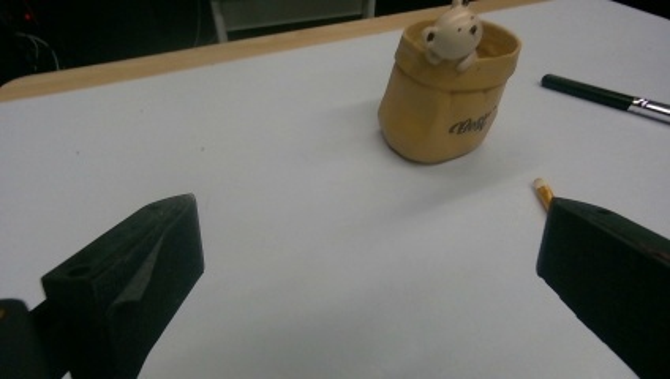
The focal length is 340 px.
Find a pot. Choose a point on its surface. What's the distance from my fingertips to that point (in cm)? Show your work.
Where the fingertips would meet: pixel (365, 213), depth ≈ 11.4 cm
Pot: pixel (447, 95), depth ≈ 20.8 cm
Ahead = object depth − fingertip depth = 20.8 − 11.4 = 9.4 cm
Right of the fingertips ≈ 5.9 cm
Down from the fingertips ≈ -6.5 cm
Total distance = √(ahead² + right² + down²) = √(9.4² + 5.9² + (-6.5)²) = 12.9 cm
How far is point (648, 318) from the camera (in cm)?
6.4
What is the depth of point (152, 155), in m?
0.250
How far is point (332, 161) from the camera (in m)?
0.248
